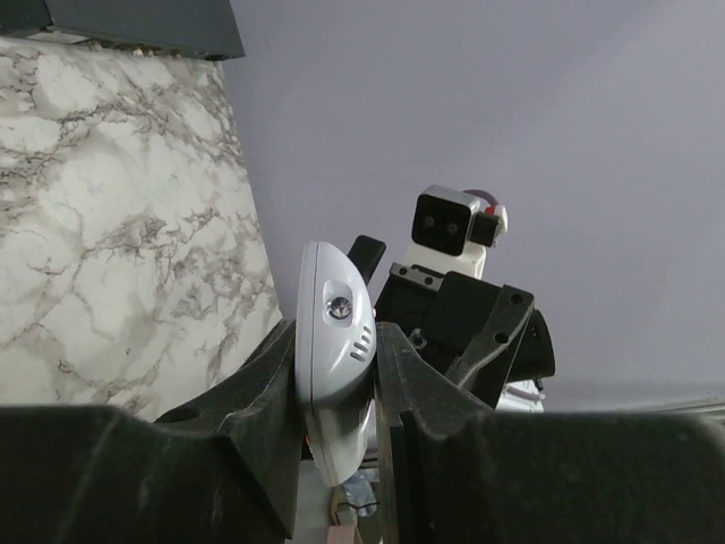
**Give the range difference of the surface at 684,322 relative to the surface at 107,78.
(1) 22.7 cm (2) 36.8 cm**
2

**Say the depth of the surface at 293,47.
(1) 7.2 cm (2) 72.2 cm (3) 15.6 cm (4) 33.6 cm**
2

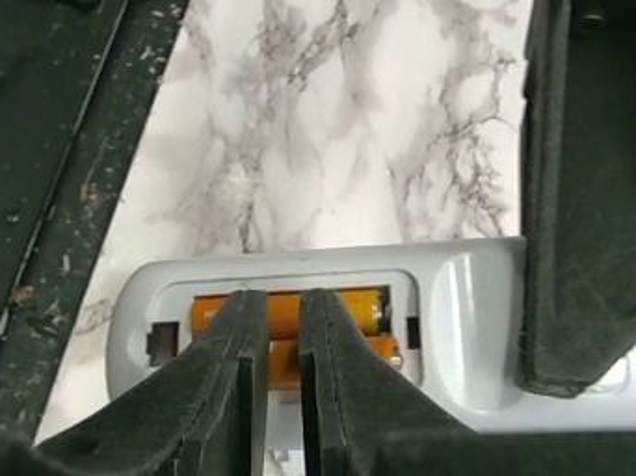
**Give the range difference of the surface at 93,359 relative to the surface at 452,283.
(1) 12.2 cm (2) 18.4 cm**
2

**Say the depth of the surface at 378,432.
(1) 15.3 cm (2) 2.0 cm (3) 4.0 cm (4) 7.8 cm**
4

